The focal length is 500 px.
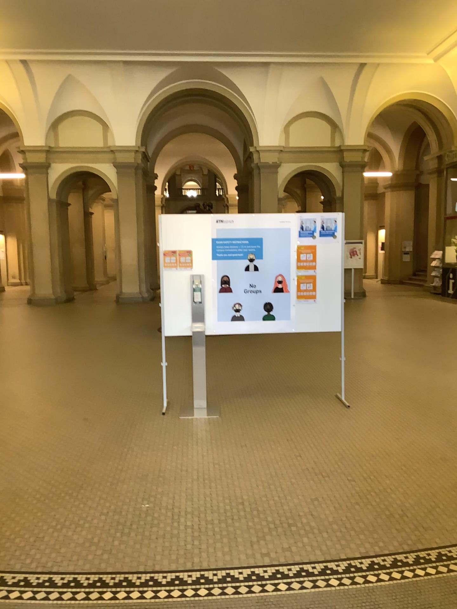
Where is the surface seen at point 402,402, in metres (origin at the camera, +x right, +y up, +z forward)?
(1.66, -0.99, 4.78)

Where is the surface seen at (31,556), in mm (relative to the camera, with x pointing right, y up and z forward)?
(-1014, -1336, 2600)

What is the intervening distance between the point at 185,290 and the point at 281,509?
2.47 metres

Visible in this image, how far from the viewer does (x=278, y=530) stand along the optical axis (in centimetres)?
280

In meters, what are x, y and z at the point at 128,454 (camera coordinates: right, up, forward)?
(-0.76, -1.20, 3.86)

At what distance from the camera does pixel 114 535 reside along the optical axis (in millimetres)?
2775

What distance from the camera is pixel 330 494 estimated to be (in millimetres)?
3201

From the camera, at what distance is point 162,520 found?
291cm

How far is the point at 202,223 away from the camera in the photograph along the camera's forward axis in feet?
16.2

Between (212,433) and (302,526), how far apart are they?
156 centimetres

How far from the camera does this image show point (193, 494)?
3.22m

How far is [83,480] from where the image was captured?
3.45 meters

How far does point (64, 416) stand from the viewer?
462 centimetres

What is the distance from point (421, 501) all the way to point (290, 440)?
1225mm

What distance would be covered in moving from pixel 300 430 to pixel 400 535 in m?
1.59

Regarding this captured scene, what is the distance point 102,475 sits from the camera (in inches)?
138
